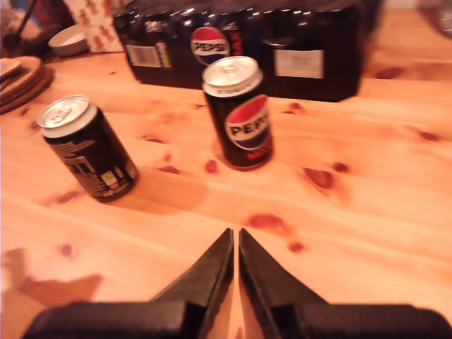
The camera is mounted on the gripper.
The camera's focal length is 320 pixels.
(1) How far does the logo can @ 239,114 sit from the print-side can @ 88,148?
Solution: 160 mm.
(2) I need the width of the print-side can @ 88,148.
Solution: 63 mm.
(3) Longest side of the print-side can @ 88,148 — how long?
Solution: 126 mm.
